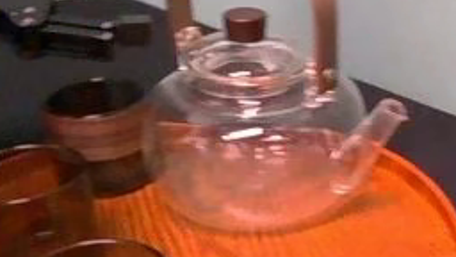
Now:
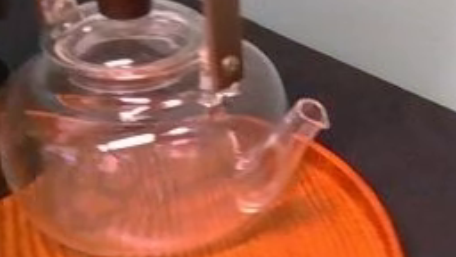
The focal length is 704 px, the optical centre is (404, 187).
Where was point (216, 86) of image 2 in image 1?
[318, 91]
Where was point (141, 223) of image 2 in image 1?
[254, 201]
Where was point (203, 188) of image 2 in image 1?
[306, 171]
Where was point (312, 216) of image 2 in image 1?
[385, 203]
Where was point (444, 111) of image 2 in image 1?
out of view
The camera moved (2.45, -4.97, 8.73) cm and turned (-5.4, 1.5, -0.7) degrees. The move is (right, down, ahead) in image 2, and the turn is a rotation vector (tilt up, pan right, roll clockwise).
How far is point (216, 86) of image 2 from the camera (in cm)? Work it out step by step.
In image 1: (318, 91)
Lens distortion: small
With the camera's turn undone = (318, 91) rotated by (5.4, -1.5, 0.7) degrees = (299, 21)
Parallax in x = 299 - 216 = 83 px
Pixels from centre = 299 - 404 = -105 px
Depth = (focal length * move right - pixels from centre * move ahead) / parallax = (704 * 2.45 - (-105) * 8.73) / 83 = (1724.8 - (-916.65)) / 83 = 2641.45 / 83 = 31.8 cm
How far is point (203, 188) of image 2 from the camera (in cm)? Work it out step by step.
In image 1: (306, 171)
Lens distortion: small
With the camera's turn undone = (306, 171) rotated by (5.4, -1.5, 0.7) degrees = (287, 103)
Parallax in y = 103 - 188 = -85 px
Pixels from centre = 103 - 187 = -84 px
Depth = (focal length * move down - pixels from centre * move ahead) / parallax = (704 * (-4.97) - (-84) * 8.73) / (-85) = (-3498.88 - (-733.32)) / (-85) = -2765.56 / (-85) = 32.5 cm
